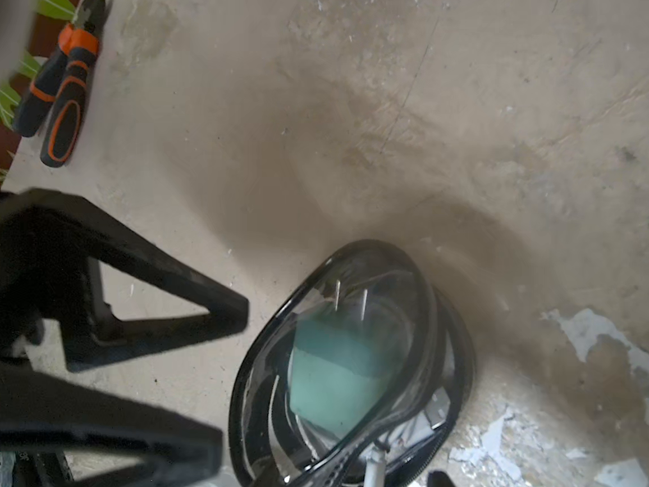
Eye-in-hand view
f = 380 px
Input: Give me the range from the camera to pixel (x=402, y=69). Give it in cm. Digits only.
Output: 20.1
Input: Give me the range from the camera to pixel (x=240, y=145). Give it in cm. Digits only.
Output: 25.9
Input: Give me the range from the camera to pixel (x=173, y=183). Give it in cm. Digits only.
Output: 29.2
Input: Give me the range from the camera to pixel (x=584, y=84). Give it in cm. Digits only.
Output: 15.3
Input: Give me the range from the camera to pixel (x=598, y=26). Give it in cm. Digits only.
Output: 15.4
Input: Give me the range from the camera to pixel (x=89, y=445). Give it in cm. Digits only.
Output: 8.7
